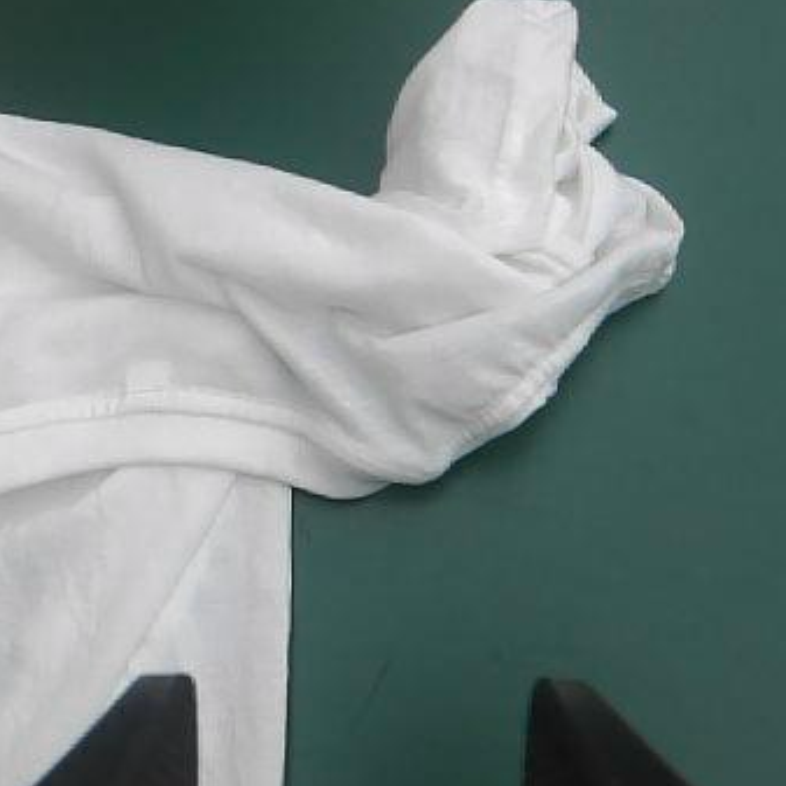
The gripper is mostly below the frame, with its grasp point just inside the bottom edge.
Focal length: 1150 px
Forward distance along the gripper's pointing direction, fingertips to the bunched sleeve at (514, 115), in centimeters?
Estimated 28.8 centimeters.

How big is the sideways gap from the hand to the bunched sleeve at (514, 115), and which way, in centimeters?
Roughly 5.2 centimeters to the right for the bunched sleeve at (514, 115).

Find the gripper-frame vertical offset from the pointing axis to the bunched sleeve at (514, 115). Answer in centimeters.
The TCP, moving up or down in the tool frame to center on the bunched sleeve at (514, 115), needs to go 4.4 centimeters up.

